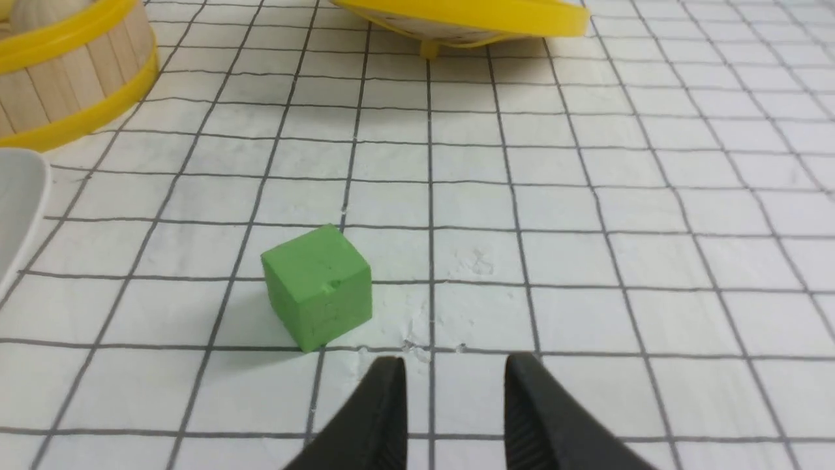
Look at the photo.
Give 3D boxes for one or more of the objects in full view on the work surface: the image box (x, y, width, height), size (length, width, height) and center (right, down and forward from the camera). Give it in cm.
green cube: [261, 225, 111, 127]; [3.8, 3.4, 3.7]; [-4.4, 2.6, 26.3] cm

